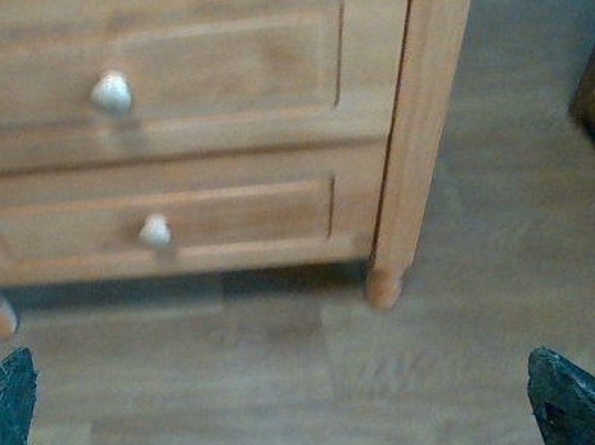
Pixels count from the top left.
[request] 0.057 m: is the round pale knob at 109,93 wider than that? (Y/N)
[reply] N
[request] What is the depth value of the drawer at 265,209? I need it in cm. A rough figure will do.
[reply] Roughly 51 cm from the viewpoint.
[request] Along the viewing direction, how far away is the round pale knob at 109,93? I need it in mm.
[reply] The depth is 390 mm.
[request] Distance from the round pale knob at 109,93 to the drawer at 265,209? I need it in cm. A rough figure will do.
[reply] I'd say 18 cm.
